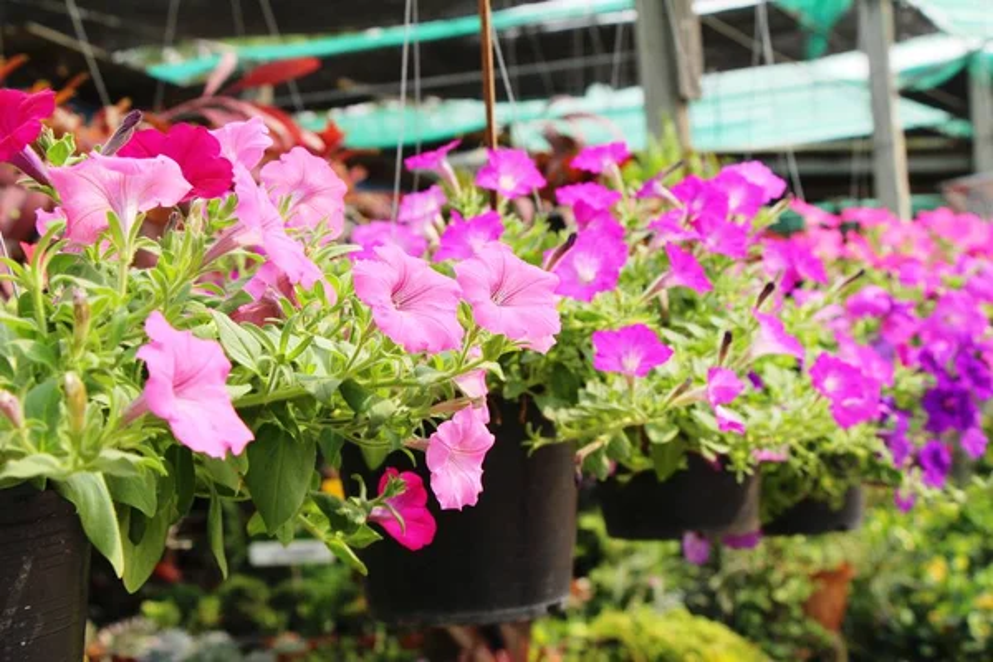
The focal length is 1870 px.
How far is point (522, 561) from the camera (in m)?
1.502
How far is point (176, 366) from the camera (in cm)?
87.6
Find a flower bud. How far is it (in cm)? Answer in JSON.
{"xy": [75, 401], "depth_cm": 85.8}
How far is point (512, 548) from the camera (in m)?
1.497
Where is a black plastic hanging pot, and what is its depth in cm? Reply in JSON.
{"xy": [484, 537], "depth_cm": 148.4}
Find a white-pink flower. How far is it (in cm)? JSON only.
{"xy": [459, 459], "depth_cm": 109.0}
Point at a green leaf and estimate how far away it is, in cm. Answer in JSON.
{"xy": [278, 474], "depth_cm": 102.7}
